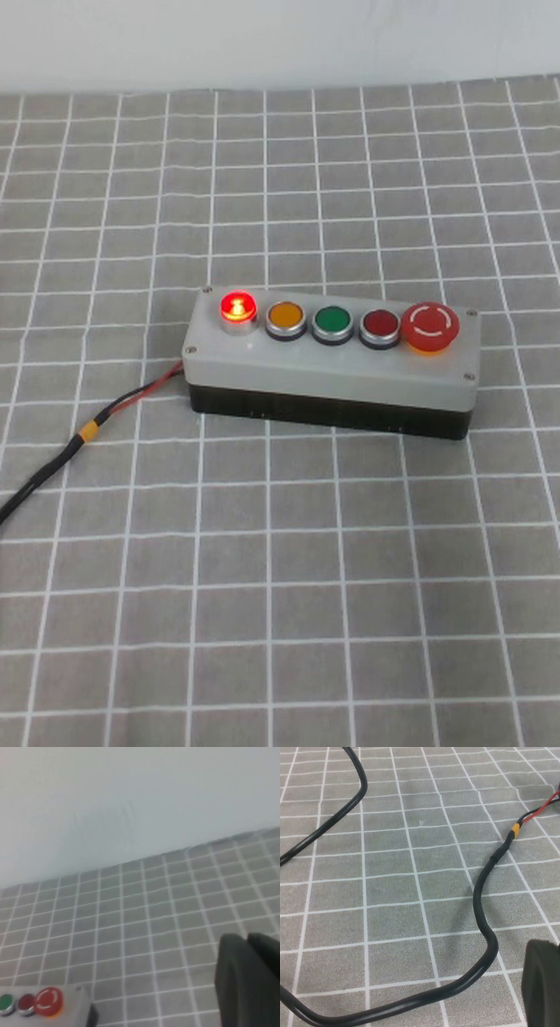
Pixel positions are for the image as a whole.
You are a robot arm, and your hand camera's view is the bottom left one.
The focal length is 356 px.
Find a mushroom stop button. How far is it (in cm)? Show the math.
Pixel: (48, 1000)
Edge pixels: (33, 1002), (63, 1002)
Size in the image = 63 - 33 = 30 px
Physical size ≈ 3.7 cm
Depth = focal length × physical size / size in the image = 356 × 3.7 / 30 = 43.9 cm
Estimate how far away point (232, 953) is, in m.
0.097
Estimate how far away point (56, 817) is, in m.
0.726
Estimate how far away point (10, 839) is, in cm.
76.2
